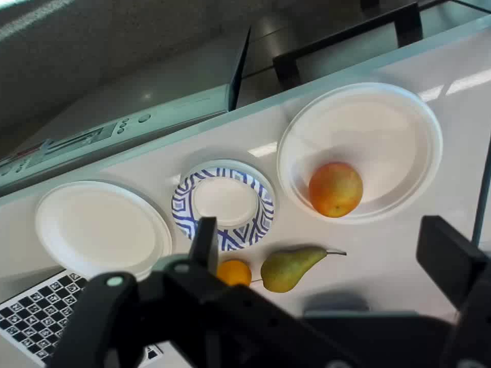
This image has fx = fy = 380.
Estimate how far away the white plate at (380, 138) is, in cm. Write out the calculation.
Physical size: about 22.2 cm
Edge pixels: (277, 167), (442, 139)
Size in pixels = sqrt((442 - 277)^2 + (167 - 139)^2) = 167 px
Distance = focal length * physical size / size in pixels = 380 * 22.2 / 167 = 50.5 cm
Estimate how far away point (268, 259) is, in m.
0.64
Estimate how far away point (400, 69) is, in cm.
46.5
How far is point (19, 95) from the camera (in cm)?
136.9
